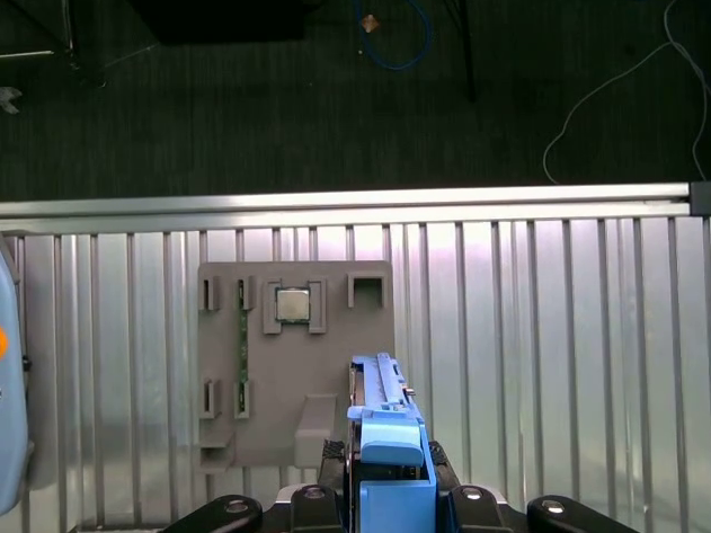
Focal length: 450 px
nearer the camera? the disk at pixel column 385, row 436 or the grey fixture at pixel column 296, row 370 The disk
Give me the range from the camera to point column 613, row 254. 489 millimeters
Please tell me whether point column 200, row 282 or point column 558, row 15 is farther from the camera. Point column 558, row 15
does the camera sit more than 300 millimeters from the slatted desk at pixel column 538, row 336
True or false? True
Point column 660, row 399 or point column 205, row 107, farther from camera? Point column 205, row 107
